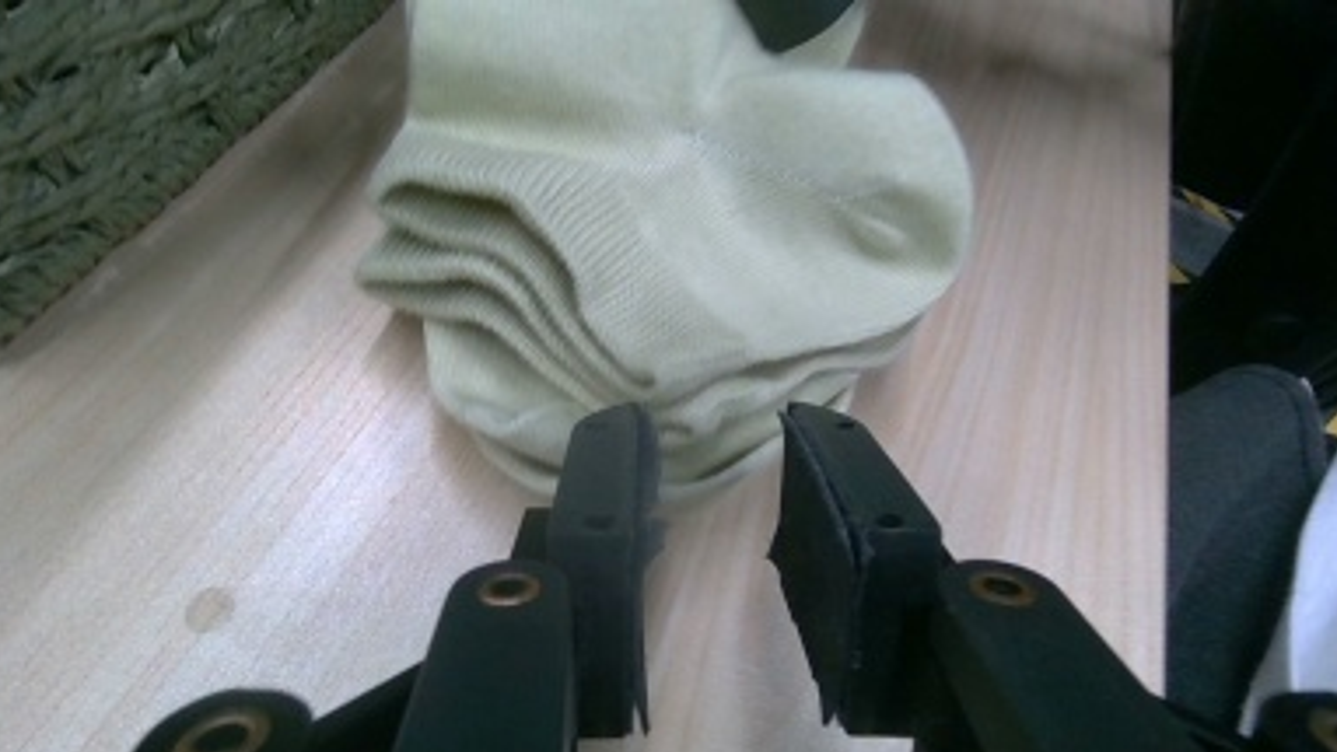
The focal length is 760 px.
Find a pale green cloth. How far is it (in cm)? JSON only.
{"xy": [673, 201], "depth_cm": 10.2}
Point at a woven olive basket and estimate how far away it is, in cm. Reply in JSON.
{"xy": [75, 103], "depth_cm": 10.9}
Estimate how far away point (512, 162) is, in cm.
10.0
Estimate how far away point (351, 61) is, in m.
0.162
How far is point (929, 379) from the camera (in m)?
0.159
